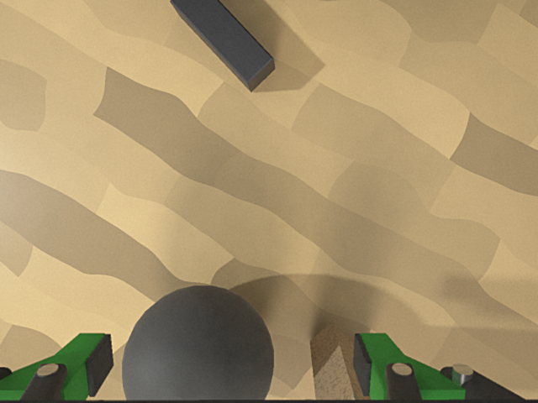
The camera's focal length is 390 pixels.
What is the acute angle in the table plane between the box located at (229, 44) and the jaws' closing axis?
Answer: 47 deg
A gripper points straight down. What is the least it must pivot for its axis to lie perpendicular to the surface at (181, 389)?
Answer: 9 deg
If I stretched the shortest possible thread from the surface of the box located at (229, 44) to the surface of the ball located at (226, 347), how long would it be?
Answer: 0.097 m
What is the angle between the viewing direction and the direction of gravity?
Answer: 4 deg
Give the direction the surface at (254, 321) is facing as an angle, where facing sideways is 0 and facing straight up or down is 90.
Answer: 10 deg
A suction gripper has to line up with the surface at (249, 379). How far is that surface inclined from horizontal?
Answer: 50 deg
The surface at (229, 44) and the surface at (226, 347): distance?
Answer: 0.136 m
